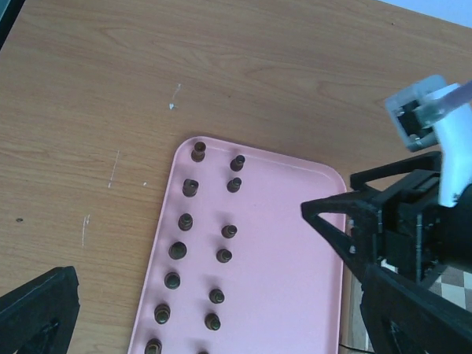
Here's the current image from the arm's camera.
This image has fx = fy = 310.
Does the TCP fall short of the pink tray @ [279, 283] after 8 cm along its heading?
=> Yes.
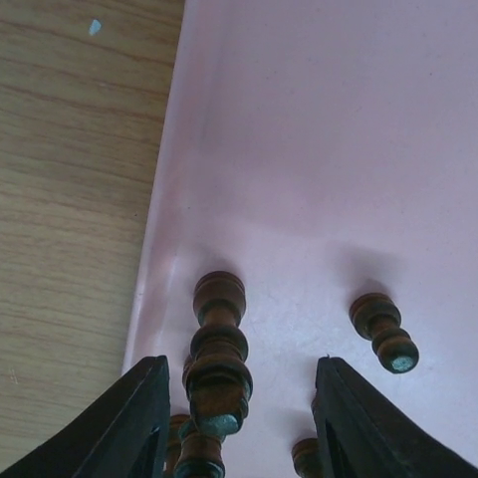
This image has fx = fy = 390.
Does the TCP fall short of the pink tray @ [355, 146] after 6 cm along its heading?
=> No.
